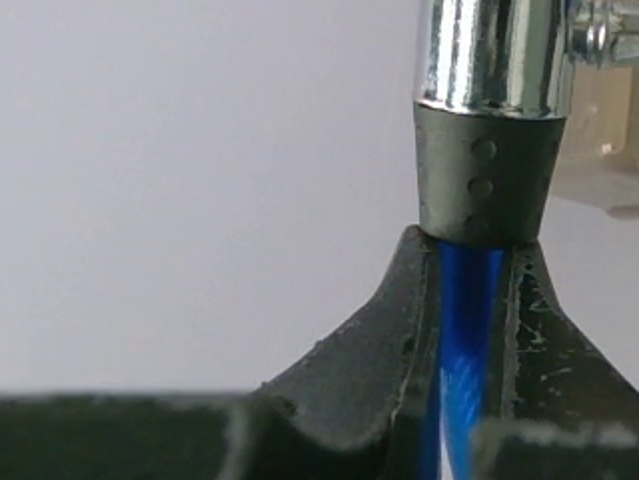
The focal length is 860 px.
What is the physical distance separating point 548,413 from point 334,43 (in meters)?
0.665

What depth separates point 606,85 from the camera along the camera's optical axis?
0.523 metres

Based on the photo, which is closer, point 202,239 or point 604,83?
point 604,83

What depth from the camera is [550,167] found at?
0.128 meters

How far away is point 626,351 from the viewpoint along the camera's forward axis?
74.5 cm

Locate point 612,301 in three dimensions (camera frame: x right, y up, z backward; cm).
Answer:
(25.9, -5.7, -74.4)

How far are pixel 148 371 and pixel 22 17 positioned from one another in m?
0.279

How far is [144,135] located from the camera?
0.702 meters

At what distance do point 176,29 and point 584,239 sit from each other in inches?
15.05

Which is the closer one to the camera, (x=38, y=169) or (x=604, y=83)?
(x=604, y=83)

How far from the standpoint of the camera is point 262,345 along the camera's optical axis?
71.3cm

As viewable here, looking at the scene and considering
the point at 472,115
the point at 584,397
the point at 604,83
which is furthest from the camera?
the point at 604,83

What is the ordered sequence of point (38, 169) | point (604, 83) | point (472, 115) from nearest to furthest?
point (472, 115) → point (604, 83) → point (38, 169)

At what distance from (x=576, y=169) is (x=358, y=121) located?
22.0 cm

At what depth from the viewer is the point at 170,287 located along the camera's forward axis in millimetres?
706

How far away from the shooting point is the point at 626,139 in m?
0.498

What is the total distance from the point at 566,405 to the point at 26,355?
2.174ft

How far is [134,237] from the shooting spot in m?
0.702

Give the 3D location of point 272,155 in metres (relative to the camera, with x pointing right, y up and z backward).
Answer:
(-0.035, 0.068, -0.712)

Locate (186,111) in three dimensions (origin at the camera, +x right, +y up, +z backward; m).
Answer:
(-0.100, 0.101, -0.704)

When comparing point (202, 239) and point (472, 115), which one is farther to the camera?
point (202, 239)

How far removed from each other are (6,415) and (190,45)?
0.689 metres

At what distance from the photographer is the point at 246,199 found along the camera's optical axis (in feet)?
2.330
